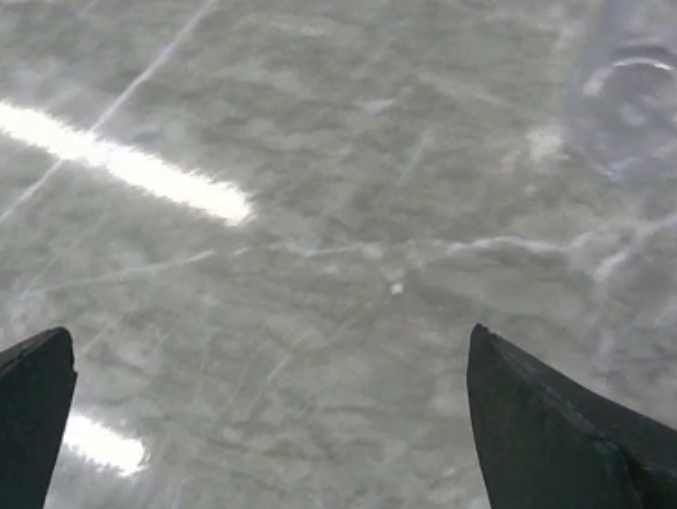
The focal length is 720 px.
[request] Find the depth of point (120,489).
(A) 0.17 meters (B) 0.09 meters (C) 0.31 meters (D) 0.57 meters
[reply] (C)
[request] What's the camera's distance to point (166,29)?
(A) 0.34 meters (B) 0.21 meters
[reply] (A)
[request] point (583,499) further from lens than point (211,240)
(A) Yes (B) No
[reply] (B)
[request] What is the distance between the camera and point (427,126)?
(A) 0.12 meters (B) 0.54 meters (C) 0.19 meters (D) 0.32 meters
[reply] (D)
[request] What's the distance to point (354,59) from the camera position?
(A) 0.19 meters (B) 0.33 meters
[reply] (B)
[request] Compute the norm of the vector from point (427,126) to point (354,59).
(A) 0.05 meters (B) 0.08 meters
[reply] (A)
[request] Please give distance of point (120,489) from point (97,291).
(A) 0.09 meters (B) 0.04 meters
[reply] (A)
